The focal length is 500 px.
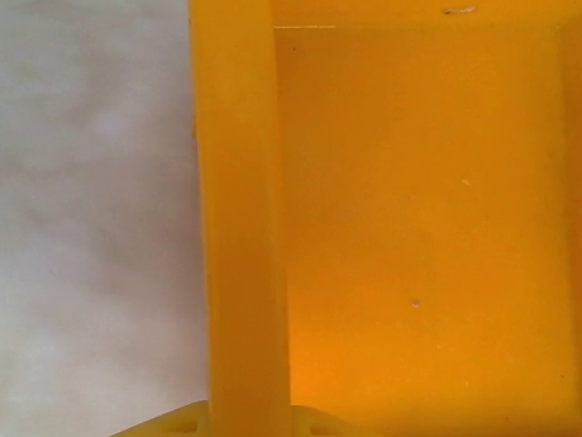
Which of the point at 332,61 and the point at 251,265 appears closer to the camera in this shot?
the point at 251,265

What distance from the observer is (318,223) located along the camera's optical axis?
0.14 meters

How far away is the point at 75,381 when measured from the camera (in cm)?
12.9

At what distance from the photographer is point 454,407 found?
0.461ft

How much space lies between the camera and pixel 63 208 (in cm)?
13.2

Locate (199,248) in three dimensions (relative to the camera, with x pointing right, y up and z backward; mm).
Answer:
(-26, -9, -138)

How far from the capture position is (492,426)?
0.14 meters

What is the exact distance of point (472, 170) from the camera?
0.14 m

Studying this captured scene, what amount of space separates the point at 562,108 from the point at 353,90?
0.197ft

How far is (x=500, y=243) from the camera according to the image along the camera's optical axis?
0.14m

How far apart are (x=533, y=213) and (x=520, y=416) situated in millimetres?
58

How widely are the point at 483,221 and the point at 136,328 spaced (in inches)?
4.00

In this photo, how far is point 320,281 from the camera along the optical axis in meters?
0.14

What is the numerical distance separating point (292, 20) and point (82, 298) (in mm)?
94

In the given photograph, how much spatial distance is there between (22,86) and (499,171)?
134mm

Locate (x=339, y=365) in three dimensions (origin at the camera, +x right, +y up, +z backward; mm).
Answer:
(13, -41, -137)

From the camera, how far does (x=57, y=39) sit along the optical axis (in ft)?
0.44

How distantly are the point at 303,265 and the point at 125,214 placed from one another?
2.00 inches

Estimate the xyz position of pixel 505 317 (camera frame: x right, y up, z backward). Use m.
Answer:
(0.060, -0.028, -0.144)

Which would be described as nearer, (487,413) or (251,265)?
(251,265)

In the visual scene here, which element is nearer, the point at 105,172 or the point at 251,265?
the point at 251,265
